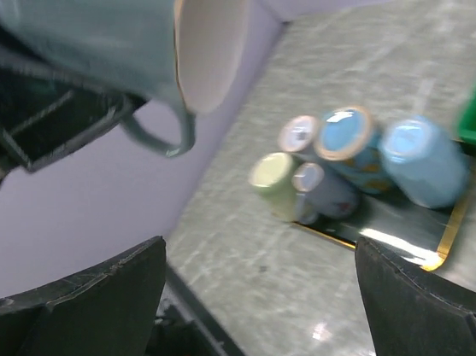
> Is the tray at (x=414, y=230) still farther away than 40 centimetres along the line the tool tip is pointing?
No
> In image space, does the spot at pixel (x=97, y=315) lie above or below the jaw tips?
Below
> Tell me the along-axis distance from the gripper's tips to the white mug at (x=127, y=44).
Roughly 6.2 centimetres
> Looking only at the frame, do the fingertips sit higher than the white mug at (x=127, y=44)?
No
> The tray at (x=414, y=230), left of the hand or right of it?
Right
